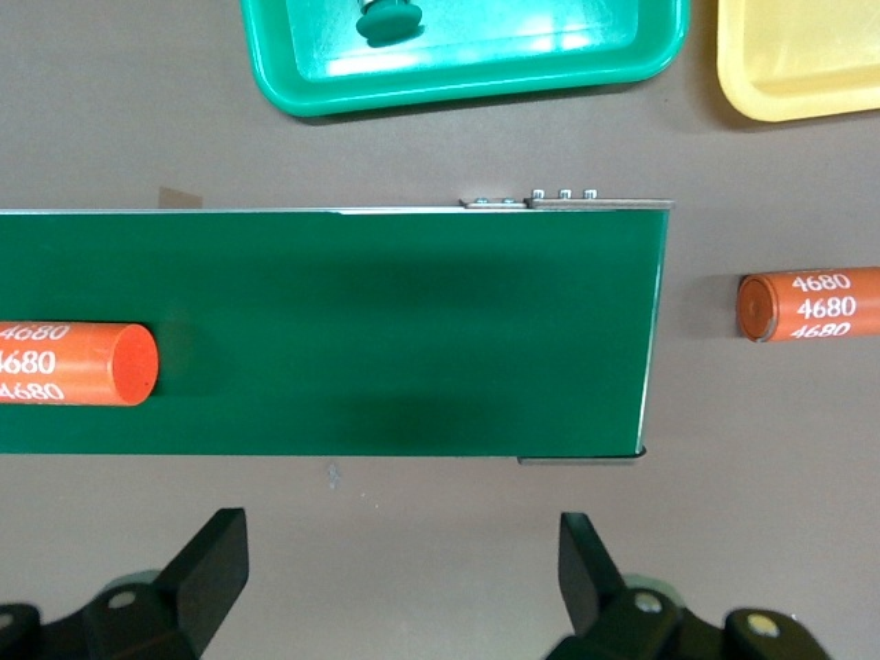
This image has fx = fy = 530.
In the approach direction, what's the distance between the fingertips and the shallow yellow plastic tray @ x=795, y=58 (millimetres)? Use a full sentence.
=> Ignoring sideways offset, the shallow yellow plastic tray @ x=795, y=58 is ahead of the fingertips along the gripper's axis by 182 millimetres.
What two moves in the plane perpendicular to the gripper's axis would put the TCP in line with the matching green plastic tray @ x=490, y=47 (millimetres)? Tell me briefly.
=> It's 41 millimetres right and 214 millimetres up.
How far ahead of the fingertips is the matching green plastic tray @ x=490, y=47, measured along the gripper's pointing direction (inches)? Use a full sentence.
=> The forward distance from the fingertips along the gripper's pointing direction to the matching green plastic tray @ x=490, y=47 is 7.3 inches.
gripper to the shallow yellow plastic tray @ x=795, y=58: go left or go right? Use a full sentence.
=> Aligning the TCP with the shallow yellow plastic tray @ x=795, y=58 requires a shift to the right.
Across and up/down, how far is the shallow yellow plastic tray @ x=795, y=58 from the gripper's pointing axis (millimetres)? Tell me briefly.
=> Move 228 millimetres right and 208 millimetres up.
